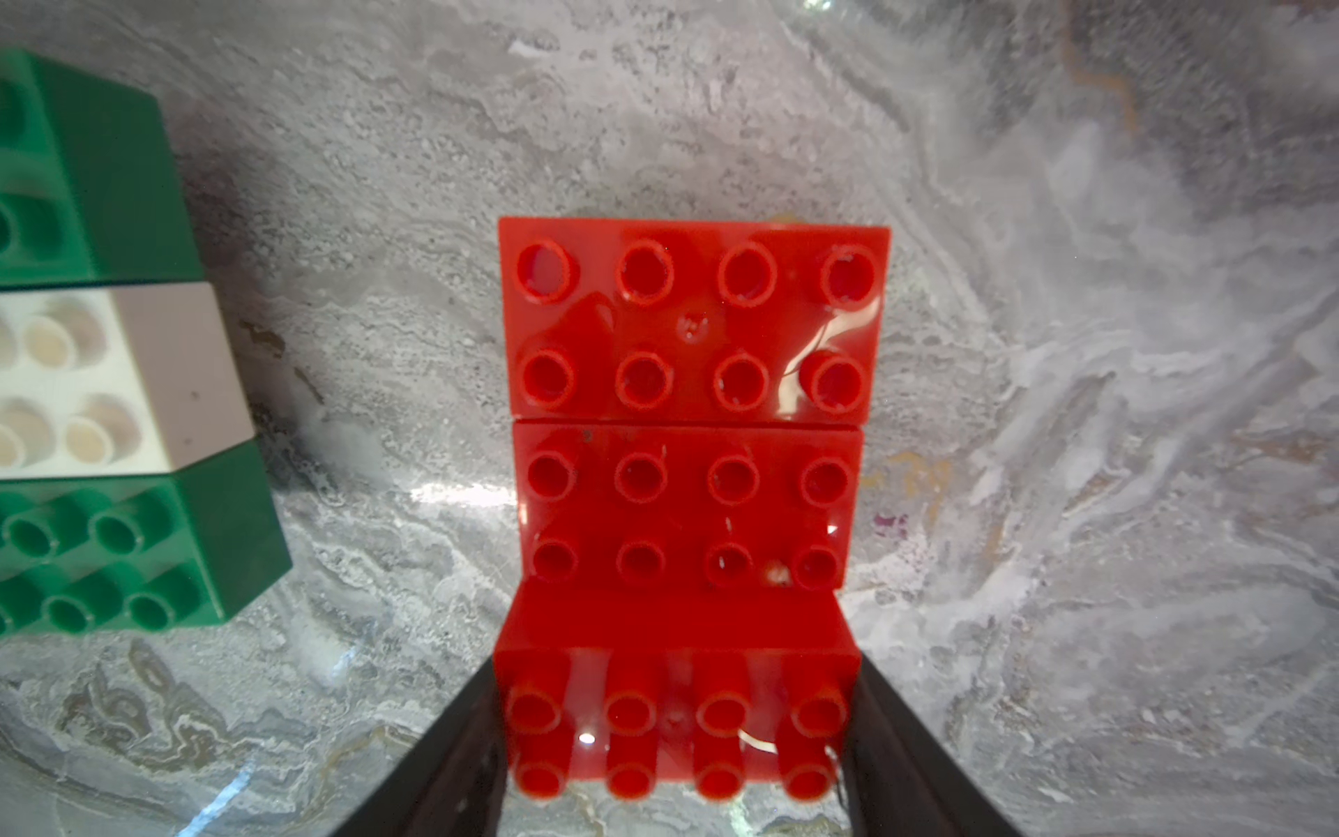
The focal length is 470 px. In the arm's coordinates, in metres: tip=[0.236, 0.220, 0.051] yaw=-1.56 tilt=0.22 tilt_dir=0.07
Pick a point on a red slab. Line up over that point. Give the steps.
Red slab: pixel (653, 687)
Going straight down, the gripper lands at: (673, 678)
Offset right in the picture ≈ -0.003 m
Offset up in the picture ≈ 0.011 m
Picture right, in the arm's axes = (cos(yaw), sin(yaw)) = (cos(-1.56), sin(-1.56)) = (0.011, -1.000)
Picture up, in the arm's axes = (-sin(yaw), cos(yaw)) = (1.000, 0.011)
Move = offset right * picture right + offset up * picture up = -0.003 * (0.011, -1.000) + 0.011 * (1.000, 0.011) = (0.011, 0.003) m
Goal = tip + move = (0.236, 0.220) + (0.011, 0.003) = (0.247, 0.223) m
Distance to move = sqrt(0.011^2 + 0.003^2) = 0.011 m
Lined up before moving (within 0.02 m)? 0.011 < 0.02, so yes
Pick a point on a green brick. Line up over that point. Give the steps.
Green brick: pixel (150, 553)
Going straight down, the gripper lands at: (673, 678)
Offset right in the picture ≈ -0.103 m
Offset up in the picture ≈ 0.024 m
Picture right, in the arm's axes = (cos(yaw), sin(yaw)) = (cos(-1.56), sin(-1.56)) = (0.011, -1.000)
Picture up, in the arm's axes = (-sin(yaw), cos(yaw)) = (1.000, 0.011)
Move = offset right * picture right + offset up * picture up = -0.103 * (0.011, -1.000) + 0.024 * (1.000, 0.011) = (0.023, 0.103) m
Goal = tip + move = (0.236, 0.220) + (0.023, 0.103) = (0.259, 0.323) m
Distance to move = sqrt(0.023^2 + 0.103^2) = 0.106 m
Lined up before moving (within 0.02 m)? 0.106 >= 0.02, so no
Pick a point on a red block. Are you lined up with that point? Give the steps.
Red block: pixel (667, 321)
Going straight down, the gripper lands at: (673, 678)
Offset right in the picture ≈ -0.001 m
Offset up in the picture ≈ 0.067 m
Picture right, in the arm's axes = (cos(yaw), sin(yaw)) = (cos(-1.56), sin(-1.56)) = (0.011, -1.000)
Picture up, in the arm's axes = (-sin(yaw), cos(yaw)) = (1.000, 0.011)
Move = offset right * picture right + offset up * picture up = -0.001 * (0.011, -1.000) + 0.067 * (1.000, 0.011) = (0.067, 0.002) m
Goal = tip + move = (0.236, 0.220) + (0.067, 0.002) = (0.303, 0.222) m
Distance to move = sqrt(0.067^2 + 0.002^2) = 0.067 m
Lined up (within 0.02 m)? 0.067 >= 0.02, so no
